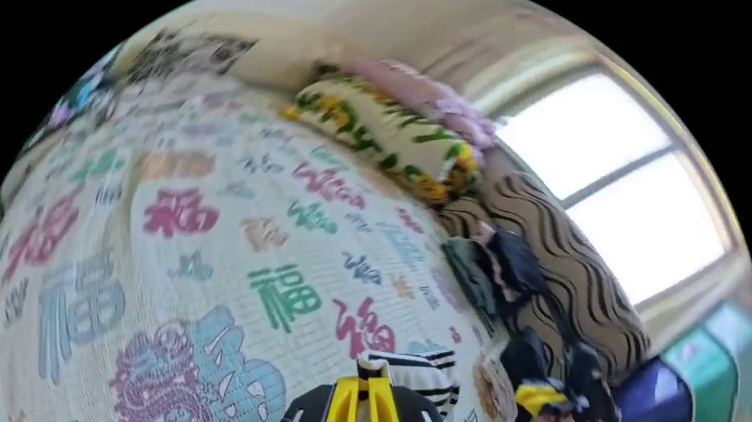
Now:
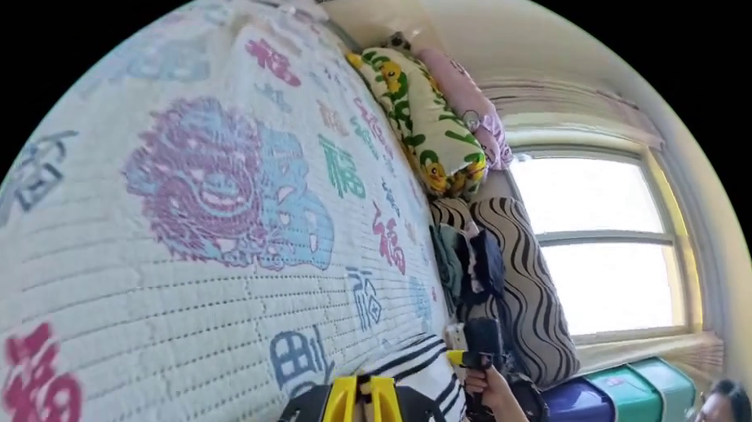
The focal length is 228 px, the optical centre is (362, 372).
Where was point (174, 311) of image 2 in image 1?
out of view
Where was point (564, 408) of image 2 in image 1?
[641, 405]
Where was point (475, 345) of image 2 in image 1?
[515, 374]
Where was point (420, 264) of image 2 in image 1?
[424, 316]
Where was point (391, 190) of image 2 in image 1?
[362, 257]
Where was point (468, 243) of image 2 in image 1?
[486, 249]
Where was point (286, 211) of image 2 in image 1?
[230, 402]
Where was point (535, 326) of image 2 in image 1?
[591, 310]
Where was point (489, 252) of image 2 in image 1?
[510, 251]
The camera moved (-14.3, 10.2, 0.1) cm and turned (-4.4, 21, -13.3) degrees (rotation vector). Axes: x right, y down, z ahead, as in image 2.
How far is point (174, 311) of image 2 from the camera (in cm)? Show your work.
Same point in image 1: out of view, so can't triangulate
Estimated depth ~ 8.6 cm
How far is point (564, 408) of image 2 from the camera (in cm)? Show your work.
Same point in image 1: (641, 405)
Lens distortion: too large to triangulate
Estimated depth ~ 72.6 cm
